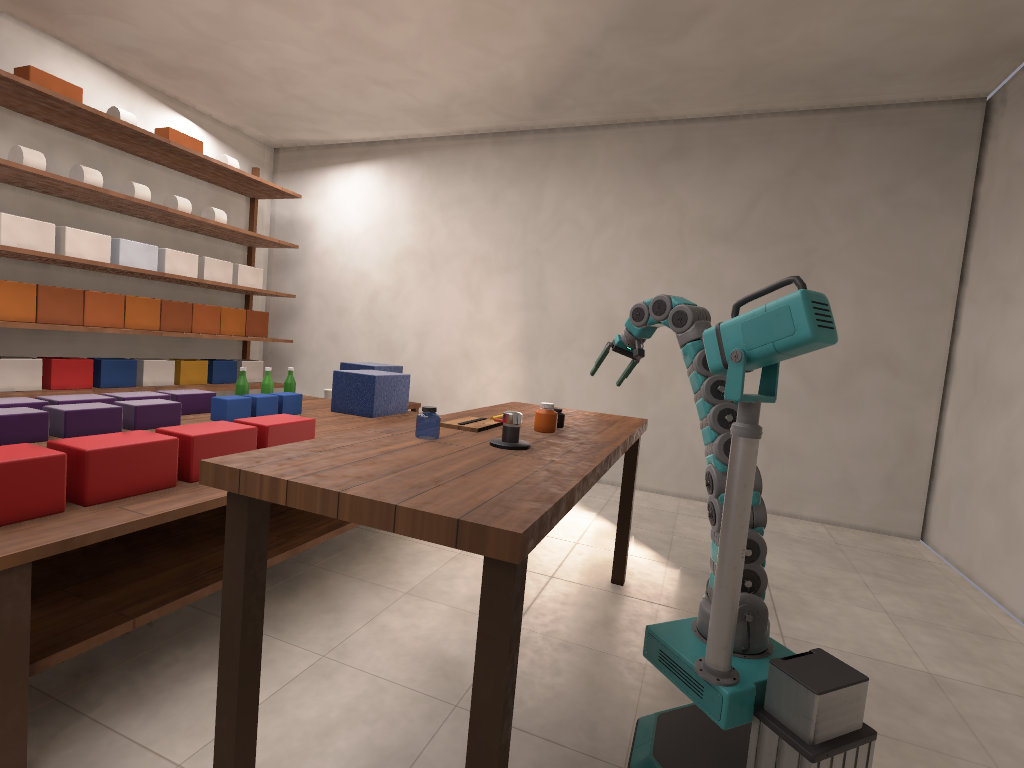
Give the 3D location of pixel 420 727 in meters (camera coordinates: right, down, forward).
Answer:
(-0.257, 0.966, 1.429)

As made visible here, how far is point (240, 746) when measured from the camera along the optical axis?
1.113 meters

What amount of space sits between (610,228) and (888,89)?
1.991m

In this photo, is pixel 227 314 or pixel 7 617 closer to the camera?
pixel 7 617

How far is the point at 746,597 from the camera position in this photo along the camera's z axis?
3.768 feet

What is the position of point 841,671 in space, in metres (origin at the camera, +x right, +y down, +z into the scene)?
(0.666, 0.581, 1.027)

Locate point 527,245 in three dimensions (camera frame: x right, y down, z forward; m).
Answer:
(0.137, -1.228, 4.504)

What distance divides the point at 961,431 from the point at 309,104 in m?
5.428

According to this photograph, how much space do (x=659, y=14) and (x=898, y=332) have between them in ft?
8.637

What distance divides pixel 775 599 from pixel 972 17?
3.146 meters

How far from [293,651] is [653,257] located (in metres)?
3.616

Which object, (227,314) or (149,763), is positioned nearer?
(149,763)

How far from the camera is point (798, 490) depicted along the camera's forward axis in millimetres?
3805

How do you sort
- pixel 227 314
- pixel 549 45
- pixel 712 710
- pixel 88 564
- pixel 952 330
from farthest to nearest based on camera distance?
pixel 227 314 > pixel 952 330 > pixel 549 45 > pixel 88 564 > pixel 712 710

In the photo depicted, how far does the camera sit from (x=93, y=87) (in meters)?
3.905

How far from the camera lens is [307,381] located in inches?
214.38

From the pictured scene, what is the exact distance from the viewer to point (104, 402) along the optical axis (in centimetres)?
242.0

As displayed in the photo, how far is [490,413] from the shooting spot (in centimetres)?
215.0

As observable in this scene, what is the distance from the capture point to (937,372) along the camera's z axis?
11.408 ft

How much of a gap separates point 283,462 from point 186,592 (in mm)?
848

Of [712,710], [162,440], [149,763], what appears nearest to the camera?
[712,710]

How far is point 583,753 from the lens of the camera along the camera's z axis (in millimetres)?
1389

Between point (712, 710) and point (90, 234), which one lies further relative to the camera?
point (90, 234)
